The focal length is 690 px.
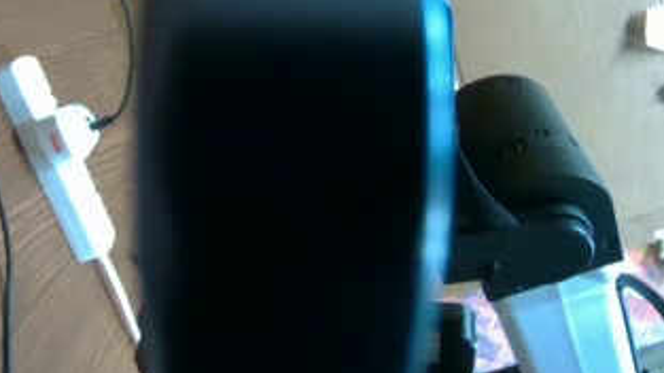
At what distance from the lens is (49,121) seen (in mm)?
597

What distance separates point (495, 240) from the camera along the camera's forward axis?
10.15 inches

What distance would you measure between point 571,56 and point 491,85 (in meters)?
0.781

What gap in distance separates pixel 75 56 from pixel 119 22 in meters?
0.196

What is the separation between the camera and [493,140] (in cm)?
27.3

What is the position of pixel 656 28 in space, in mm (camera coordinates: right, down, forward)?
(455, -224, 1005)

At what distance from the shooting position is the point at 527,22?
1.002 metres

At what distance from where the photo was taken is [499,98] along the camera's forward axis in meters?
0.293

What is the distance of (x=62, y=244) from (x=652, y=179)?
33.94 inches

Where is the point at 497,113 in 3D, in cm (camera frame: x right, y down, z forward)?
(6.6, -3.0, 28.5)

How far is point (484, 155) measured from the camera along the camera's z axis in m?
0.271

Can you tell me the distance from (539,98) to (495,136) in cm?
3.5

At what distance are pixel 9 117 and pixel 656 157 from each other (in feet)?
2.968

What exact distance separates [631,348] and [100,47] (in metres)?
0.723

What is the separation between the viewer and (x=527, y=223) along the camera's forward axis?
256 millimetres

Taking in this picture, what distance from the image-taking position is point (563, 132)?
0.277 metres

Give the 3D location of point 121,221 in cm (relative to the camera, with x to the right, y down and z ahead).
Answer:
(-24.4, 4.0, 78.3)

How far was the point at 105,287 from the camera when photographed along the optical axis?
695 millimetres
